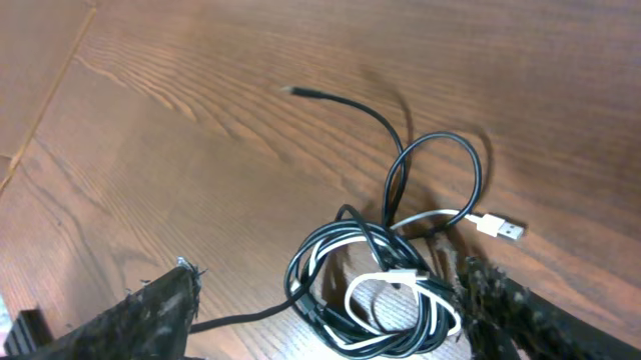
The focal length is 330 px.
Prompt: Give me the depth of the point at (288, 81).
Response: 36.8 cm

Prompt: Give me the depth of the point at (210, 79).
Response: 44.0 cm

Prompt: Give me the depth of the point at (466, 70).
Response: 27.0 cm

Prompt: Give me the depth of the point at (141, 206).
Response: 44.6 cm

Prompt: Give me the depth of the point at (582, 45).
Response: 23.3 cm

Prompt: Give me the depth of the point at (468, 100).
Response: 26.3 cm

